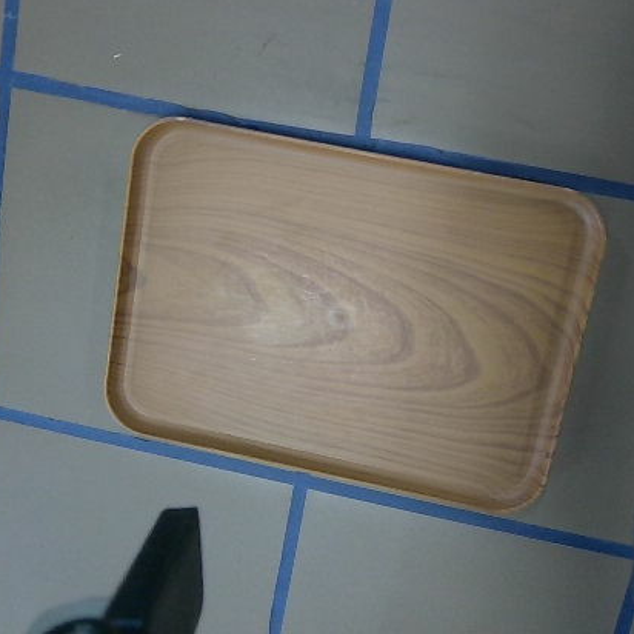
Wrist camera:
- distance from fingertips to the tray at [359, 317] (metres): 0.315
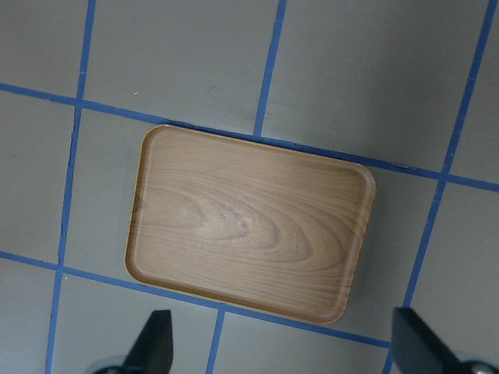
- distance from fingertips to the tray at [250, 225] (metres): 0.323
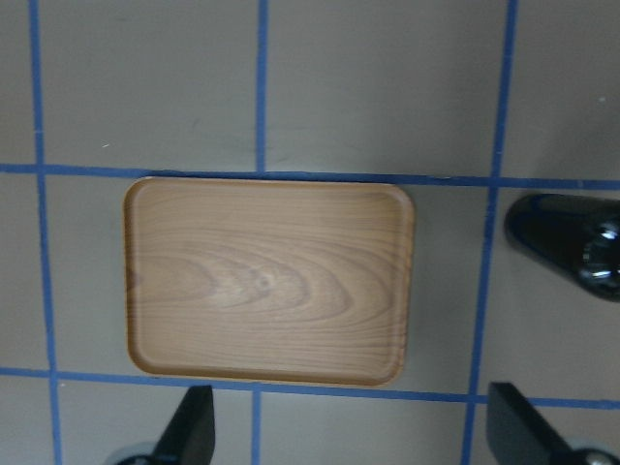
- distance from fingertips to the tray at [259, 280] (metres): 0.336
